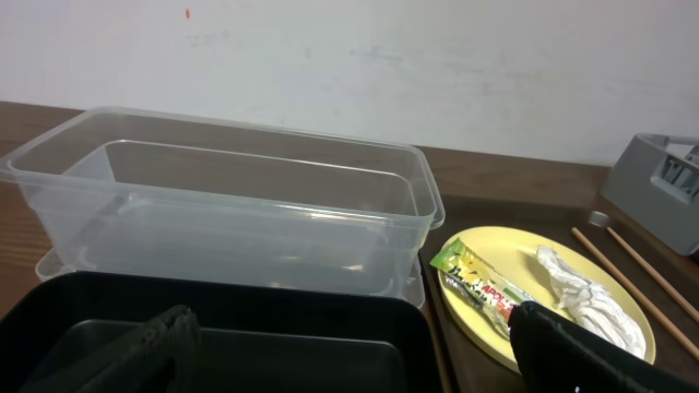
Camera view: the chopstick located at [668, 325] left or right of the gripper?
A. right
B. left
A.

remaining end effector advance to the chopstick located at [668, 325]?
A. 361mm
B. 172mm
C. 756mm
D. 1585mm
B.

